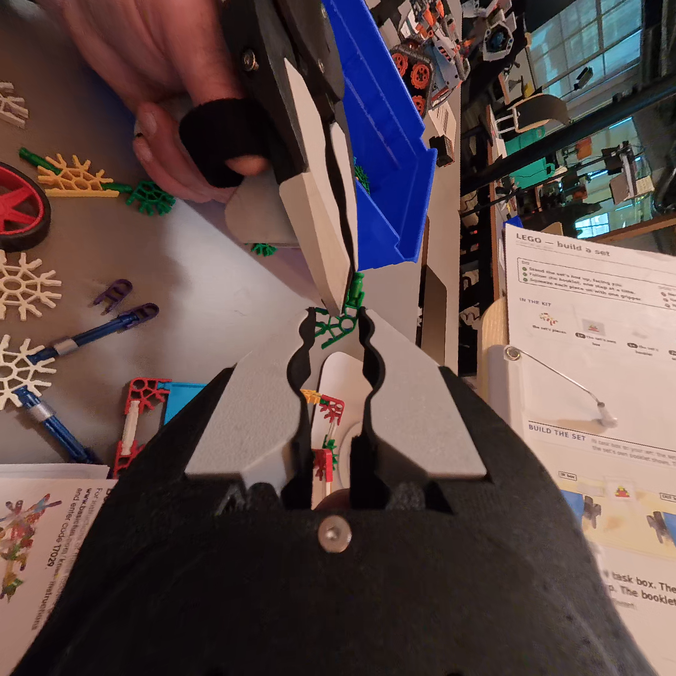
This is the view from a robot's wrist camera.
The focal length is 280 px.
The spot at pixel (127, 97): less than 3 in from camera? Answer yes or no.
no
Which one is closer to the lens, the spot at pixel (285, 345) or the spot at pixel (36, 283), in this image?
I'd say the spot at pixel (285, 345).
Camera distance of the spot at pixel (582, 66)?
Maybe 195.9 in.
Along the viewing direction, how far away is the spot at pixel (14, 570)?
It's 5.1 in away.
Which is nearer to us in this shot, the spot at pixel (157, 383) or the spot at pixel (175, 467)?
That would be the spot at pixel (175, 467).
